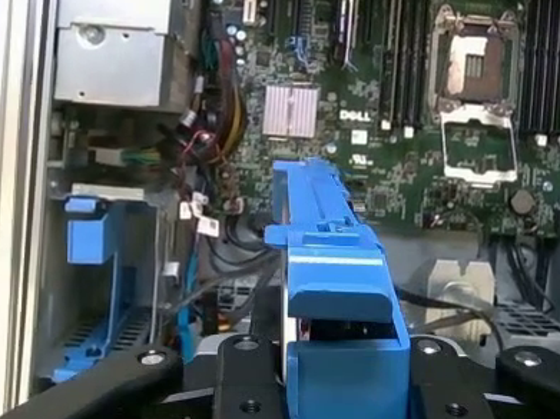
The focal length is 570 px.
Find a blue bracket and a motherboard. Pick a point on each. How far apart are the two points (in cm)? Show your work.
Blue bracket: pixel (338, 278), depth ≈ 11.1 cm
Motherboard: pixel (398, 27), depth ≈ 48.5 cm
Offset in the image plane ≈ 15.4 cm
Depth offset = 48.5 - 11.1 = 37.4 cm
Distance = √(offset in the image plane² + depth offset²) = √(15.4² + 37.4²) = 40.4 cm
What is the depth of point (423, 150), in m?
0.49
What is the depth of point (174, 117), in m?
0.47
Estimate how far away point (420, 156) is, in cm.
49.1
